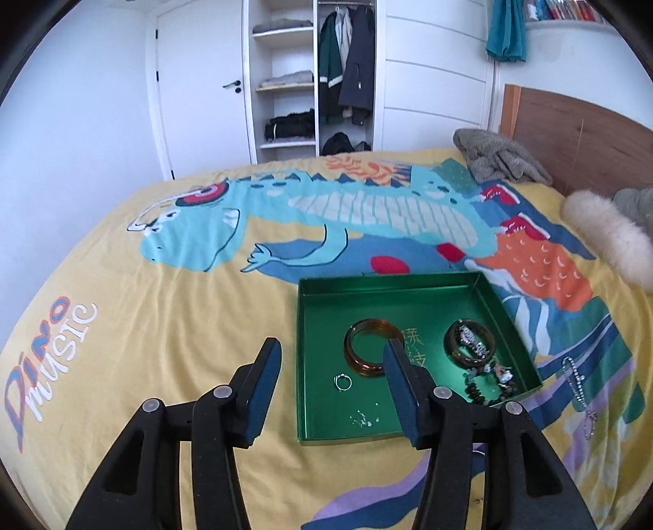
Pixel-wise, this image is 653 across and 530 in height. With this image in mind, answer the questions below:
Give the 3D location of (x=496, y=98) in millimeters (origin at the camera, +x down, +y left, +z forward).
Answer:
(-1084, -985, 973)

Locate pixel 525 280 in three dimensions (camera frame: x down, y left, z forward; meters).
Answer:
(0.004, -0.365, 0.373)

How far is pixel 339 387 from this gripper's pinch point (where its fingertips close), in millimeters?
162

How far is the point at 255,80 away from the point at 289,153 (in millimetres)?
561

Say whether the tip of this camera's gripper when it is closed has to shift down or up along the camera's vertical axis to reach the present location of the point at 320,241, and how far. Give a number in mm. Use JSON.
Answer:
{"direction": "up", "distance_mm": 103}

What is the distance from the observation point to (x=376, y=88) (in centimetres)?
106.9

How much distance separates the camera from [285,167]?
0.886 m

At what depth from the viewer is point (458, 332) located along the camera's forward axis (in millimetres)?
308

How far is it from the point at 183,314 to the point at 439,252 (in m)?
0.453

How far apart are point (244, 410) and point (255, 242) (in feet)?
1.453

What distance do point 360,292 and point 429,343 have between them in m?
0.126

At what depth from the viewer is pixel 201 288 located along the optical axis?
1.247 feet

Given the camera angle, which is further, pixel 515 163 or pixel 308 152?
pixel 308 152

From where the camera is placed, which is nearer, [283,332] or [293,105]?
[283,332]

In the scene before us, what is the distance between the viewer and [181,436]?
6.1 centimetres

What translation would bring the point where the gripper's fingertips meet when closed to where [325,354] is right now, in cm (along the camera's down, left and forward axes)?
(6.0, 0.8, 16.9)

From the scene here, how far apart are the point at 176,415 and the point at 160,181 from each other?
8.514ft

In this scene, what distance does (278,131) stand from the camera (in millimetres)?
1375

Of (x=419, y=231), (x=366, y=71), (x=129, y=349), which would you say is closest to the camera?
(x=129, y=349)

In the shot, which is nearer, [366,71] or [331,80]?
[366,71]

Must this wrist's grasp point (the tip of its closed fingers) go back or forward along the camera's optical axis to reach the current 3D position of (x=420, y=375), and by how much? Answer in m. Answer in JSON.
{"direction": "back", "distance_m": 0.043}

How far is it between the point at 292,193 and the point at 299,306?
435 mm

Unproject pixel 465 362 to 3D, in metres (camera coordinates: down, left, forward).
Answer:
(0.108, -0.170, 0.278)

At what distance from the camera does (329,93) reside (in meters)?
1.173

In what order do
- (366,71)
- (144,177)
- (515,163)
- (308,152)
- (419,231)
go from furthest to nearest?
(144,177)
(308,152)
(366,71)
(515,163)
(419,231)

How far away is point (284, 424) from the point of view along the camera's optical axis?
0.233 m

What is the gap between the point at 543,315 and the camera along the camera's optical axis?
0.981 ft
